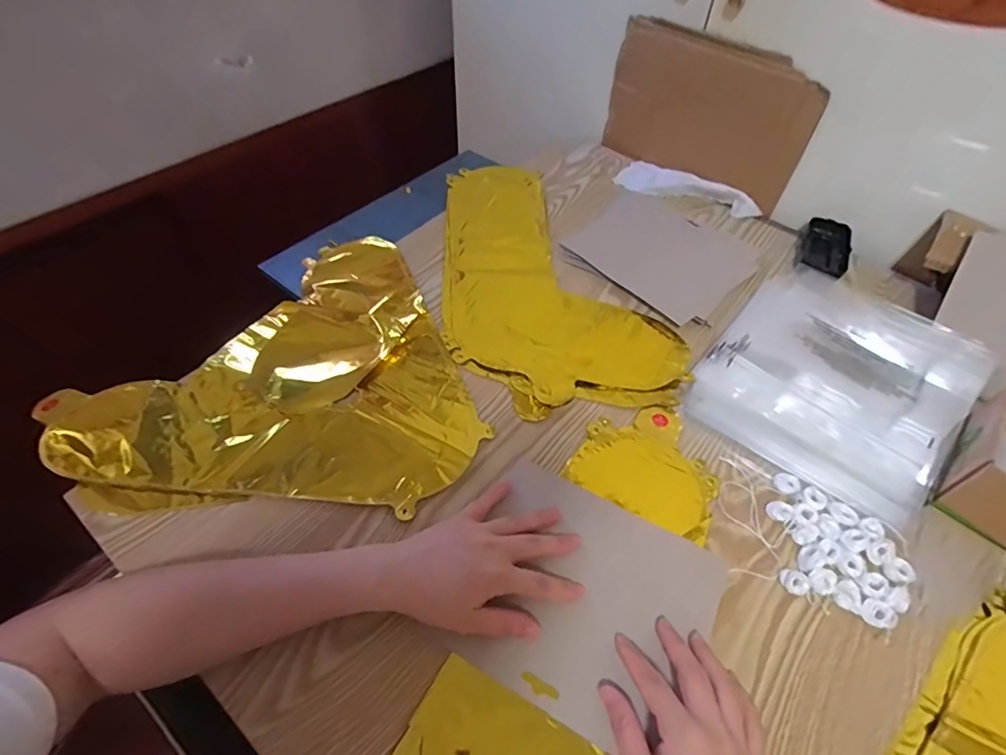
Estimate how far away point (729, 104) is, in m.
0.669
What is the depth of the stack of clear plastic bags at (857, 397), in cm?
51.1
